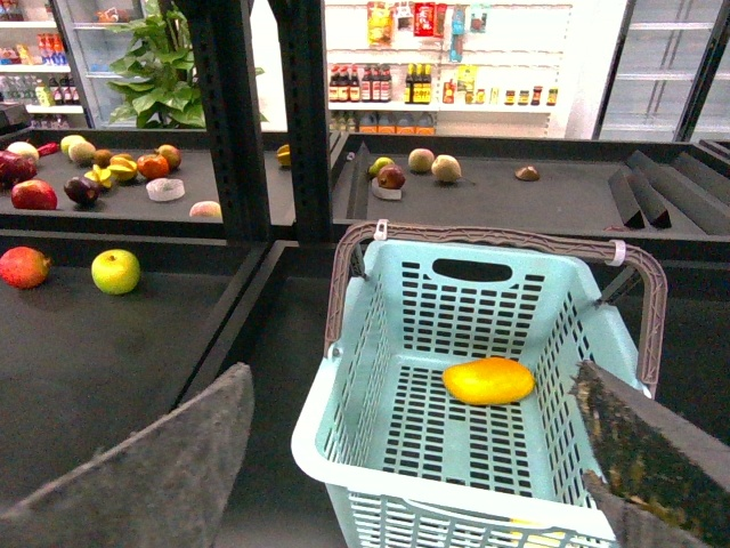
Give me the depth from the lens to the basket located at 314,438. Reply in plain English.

Close to 35.7 centimeters.

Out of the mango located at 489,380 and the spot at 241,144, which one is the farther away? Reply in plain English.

The spot at 241,144 is farther.

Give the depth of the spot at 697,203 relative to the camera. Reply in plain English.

Approximately 115.7 centimeters.

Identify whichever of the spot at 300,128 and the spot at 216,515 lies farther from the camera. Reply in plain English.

I think the spot at 300,128.

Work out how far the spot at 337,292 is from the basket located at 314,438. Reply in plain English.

They're about 13.1 centimeters apart.

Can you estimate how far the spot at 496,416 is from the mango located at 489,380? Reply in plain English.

My estimate is 4.8 centimeters.

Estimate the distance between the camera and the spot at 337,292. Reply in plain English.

About 42.2 centimeters.

